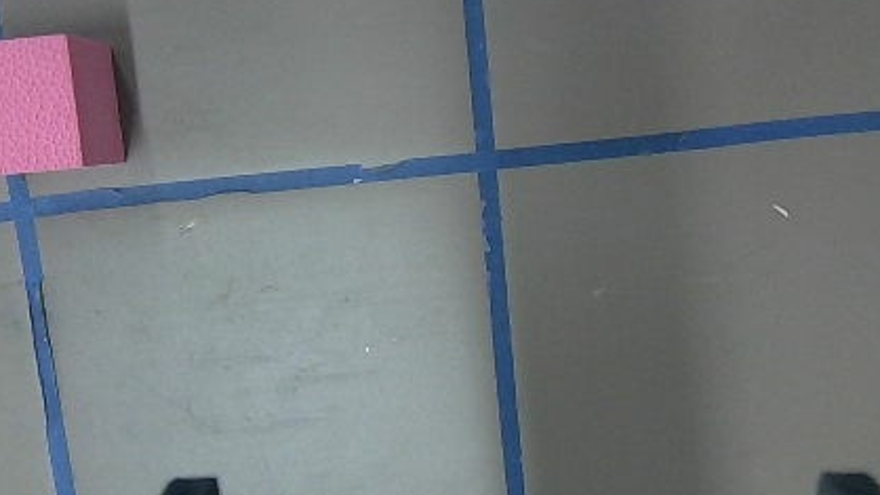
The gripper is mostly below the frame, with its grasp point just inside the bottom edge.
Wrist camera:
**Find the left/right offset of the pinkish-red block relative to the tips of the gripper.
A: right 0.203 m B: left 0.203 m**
B

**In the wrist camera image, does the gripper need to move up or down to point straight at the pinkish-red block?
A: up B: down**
A

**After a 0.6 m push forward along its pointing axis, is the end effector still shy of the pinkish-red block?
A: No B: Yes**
A

